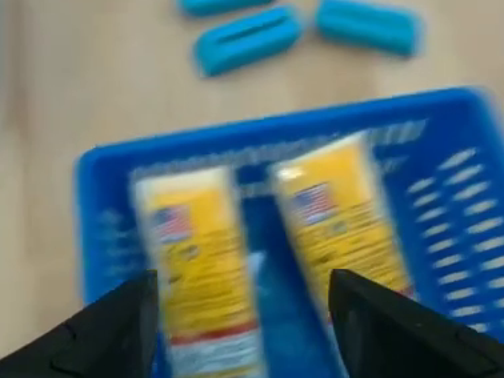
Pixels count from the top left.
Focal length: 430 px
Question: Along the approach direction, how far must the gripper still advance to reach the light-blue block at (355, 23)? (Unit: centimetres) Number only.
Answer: 15.2

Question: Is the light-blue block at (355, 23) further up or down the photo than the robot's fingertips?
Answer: up

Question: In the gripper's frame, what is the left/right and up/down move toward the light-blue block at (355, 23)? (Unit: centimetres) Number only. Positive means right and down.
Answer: +7.0, -7.0

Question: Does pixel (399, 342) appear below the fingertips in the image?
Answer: yes

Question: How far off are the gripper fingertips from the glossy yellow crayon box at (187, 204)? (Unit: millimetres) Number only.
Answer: 54

